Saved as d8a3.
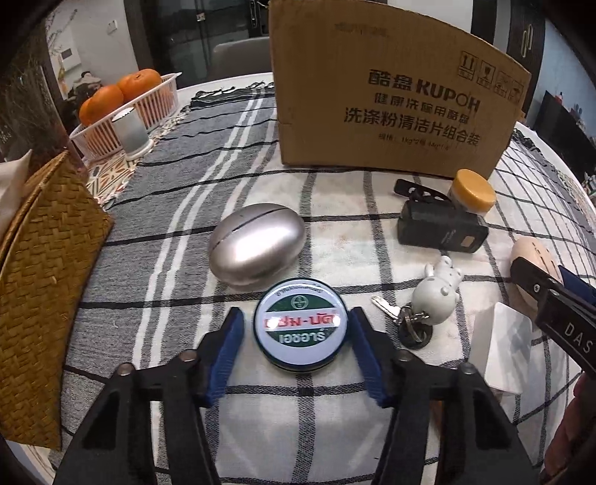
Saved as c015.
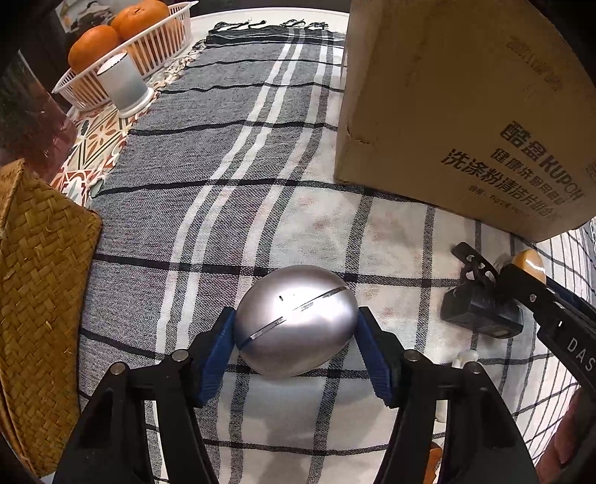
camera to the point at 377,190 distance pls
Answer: It's about 5.7 inches away.
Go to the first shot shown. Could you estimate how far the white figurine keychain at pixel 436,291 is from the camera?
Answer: I'd estimate 3.9 inches.
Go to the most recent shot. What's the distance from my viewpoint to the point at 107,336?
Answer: Its depth is about 4.5 inches.
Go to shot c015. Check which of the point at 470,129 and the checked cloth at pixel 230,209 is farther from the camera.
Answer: The checked cloth at pixel 230,209 is further away.
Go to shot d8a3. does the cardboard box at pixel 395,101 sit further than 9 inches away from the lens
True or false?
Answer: False
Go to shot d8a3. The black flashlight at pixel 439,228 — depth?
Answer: I'd estimate 5.2 inches.
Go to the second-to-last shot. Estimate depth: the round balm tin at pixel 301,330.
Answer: The depth is 4.1 inches.
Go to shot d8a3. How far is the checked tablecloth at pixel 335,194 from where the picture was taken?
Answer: I'd say 7.0 inches.
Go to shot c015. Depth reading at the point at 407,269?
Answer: Depth: 5.2 inches.
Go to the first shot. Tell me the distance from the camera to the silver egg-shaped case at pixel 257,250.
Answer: The depth is 4.9 inches.
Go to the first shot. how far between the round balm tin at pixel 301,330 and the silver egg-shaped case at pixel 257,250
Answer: Approximately 1.9 inches.
